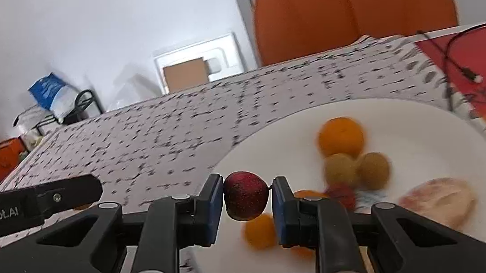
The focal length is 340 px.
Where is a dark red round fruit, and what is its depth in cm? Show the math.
Location: (246, 195)
Edge pixels: (246, 171), (246, 221)
Apparent span = 221 - 171 = 50 px
True span ≈ 2.0 cm
Distance from the camera = focal length * true span / apparent span = 340 * 2.0 / 50 = 13.6 cm
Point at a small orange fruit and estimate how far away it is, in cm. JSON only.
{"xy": [259, 231], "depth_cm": 20.6}
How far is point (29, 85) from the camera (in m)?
1.936
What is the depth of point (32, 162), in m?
0.487
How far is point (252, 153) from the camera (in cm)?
27.3
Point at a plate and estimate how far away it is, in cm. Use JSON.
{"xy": [443, 129], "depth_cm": 21.8}
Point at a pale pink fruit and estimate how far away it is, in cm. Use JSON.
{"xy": [440, 200], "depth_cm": 17.1}
